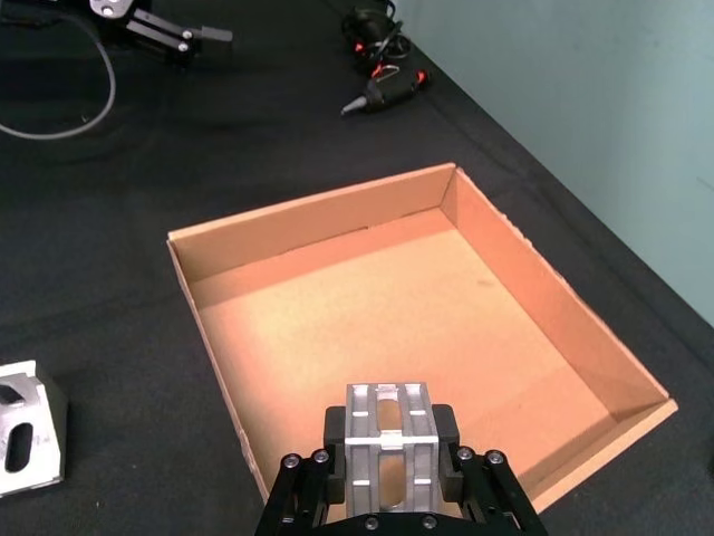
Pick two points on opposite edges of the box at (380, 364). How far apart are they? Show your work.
Real size ≈ 21.2 cm
Endpoints: (228, 404), (590, 310)
Size in pixels = √((590 - 228)² + (404 - 310)²) = 374 px
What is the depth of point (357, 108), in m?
0.403
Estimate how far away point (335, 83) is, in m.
0.435
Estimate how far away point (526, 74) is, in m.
0.723
